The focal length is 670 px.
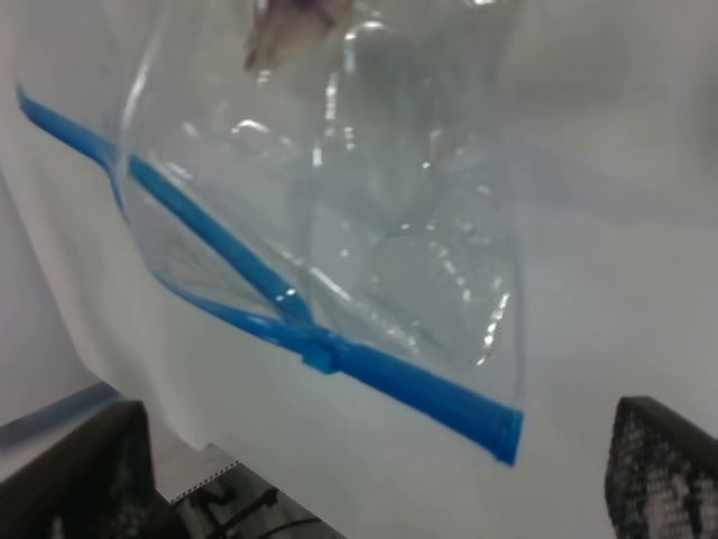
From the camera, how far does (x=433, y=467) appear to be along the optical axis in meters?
0.29

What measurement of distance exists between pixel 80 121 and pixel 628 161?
0.46 m

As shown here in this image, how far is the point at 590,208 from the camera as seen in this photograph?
177 millimetres

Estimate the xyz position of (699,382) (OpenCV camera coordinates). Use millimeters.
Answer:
(85, 27, 170)

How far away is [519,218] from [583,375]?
50 mm

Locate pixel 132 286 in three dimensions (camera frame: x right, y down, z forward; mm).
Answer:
(-190, 11, 574)

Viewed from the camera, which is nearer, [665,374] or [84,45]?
[665,374]

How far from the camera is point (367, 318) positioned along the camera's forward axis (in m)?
0.28

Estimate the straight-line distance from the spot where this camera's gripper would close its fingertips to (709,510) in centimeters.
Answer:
5.1

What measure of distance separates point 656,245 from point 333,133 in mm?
130

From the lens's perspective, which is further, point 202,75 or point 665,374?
point 202,75

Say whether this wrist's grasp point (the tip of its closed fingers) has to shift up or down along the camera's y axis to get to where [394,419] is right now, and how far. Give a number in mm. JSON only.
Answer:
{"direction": "down", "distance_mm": 34}

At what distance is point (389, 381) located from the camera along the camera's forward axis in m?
0.17

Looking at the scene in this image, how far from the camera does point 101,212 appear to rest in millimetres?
566

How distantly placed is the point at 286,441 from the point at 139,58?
0.24m

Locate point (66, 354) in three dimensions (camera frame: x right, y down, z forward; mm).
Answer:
(-379, 105, 891)

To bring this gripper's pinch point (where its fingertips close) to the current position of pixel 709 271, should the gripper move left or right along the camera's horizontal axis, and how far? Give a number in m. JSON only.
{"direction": "right", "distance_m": 0.076}

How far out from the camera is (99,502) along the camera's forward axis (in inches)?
4.20

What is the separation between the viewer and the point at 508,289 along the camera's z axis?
21.2 cm

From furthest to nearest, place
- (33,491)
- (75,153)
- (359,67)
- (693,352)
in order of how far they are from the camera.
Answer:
(75,153)
(359,67)
(693,352)
(33,491)

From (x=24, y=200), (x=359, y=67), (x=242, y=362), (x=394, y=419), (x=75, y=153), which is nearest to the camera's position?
(x=359, y=67)

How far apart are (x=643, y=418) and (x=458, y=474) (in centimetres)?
16.8

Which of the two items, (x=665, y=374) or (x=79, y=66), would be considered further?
(x=79, y=66)

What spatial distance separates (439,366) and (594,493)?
0.07 metres

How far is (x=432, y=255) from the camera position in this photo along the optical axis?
0.772ft

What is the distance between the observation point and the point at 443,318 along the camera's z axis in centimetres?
24.3

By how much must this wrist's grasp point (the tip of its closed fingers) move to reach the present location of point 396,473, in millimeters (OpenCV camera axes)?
(14, 62, 196)
